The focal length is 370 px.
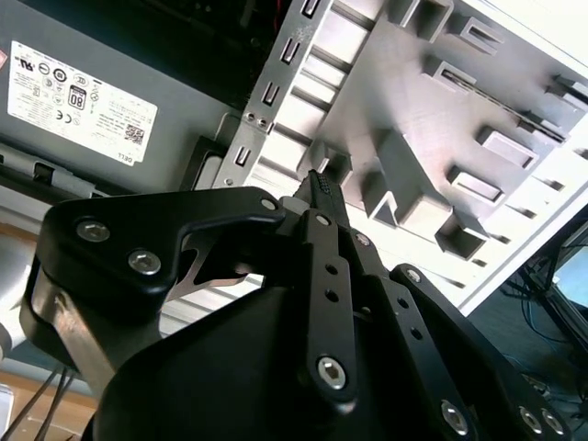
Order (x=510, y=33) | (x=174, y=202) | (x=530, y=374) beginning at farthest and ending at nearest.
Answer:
(x=530, y=374) > (x=510, y=33) > (x=174, y=202)

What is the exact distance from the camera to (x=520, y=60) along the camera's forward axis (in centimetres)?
31.6

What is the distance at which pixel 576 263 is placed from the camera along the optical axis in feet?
4.219

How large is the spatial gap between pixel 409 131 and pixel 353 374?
12.80 inches

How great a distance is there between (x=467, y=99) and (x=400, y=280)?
0.283m

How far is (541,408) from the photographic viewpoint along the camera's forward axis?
0.273ft

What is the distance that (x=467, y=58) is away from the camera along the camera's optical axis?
317 mm

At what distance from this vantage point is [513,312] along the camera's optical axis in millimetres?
1529

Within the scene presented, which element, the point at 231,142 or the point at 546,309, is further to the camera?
the point at 546,309

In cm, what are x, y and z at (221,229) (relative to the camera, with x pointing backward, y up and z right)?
(-10.1, -0.3, -2.0)

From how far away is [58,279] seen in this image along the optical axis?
0.075 meters

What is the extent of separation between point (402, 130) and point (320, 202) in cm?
25.0

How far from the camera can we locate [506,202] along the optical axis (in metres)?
0.399

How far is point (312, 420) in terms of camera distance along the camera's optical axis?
0.063 meters

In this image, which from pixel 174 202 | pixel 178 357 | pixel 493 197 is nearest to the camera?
pixel 178 357

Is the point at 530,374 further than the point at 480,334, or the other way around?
the point at 530,374

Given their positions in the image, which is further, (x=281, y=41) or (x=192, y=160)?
(x=192, y=160)

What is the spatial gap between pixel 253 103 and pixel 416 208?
0.418 feet

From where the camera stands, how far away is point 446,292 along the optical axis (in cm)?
47.0

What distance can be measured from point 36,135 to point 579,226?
138.6cm

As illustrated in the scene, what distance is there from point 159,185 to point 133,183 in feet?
0.053

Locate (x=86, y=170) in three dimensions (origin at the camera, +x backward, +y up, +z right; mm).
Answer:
(-221, 29, -126)

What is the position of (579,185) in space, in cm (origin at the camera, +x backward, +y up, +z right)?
(-38.5, 3.5, 30.6)
